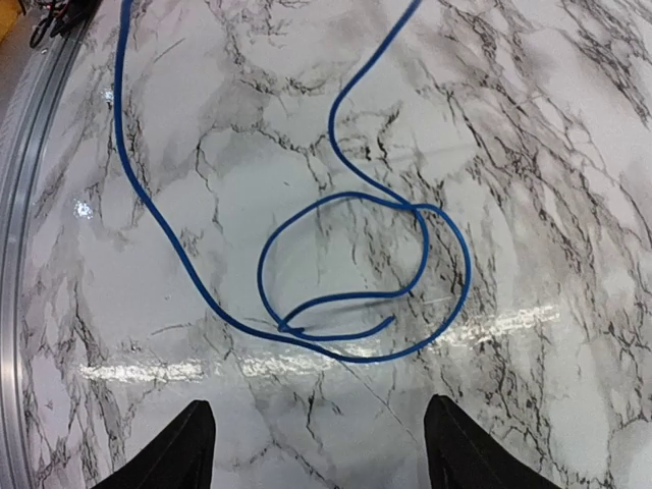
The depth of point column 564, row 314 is 10.8 cm.
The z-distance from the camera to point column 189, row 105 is 18.0 cm.
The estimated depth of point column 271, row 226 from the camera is 14.5 cm.
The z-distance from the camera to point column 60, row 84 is 24.2 cm.
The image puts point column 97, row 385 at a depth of 14.4 cm.
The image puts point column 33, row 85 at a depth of 26.8 cm.
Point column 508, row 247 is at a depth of 12.0 cm.
